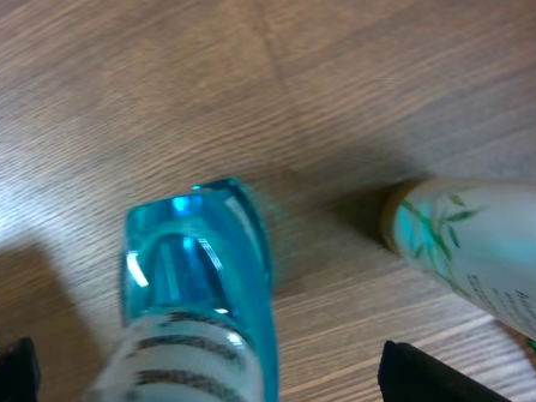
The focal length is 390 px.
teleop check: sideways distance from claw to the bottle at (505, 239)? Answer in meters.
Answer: The lateral shift required before the jaws line up with the bottle at (505, 239) is 0.081 m right.
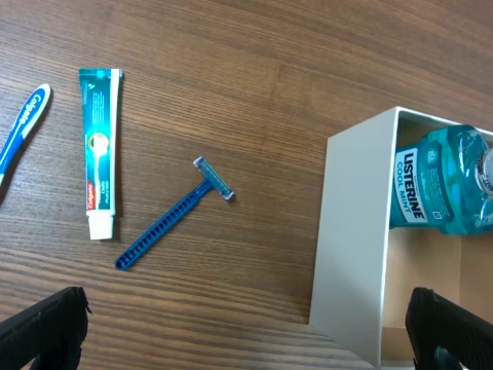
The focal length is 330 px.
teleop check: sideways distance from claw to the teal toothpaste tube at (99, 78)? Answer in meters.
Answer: The lateral shift required before the jaws line up with the teal toothpaste tube at (99, 78) is 0.125 m left.
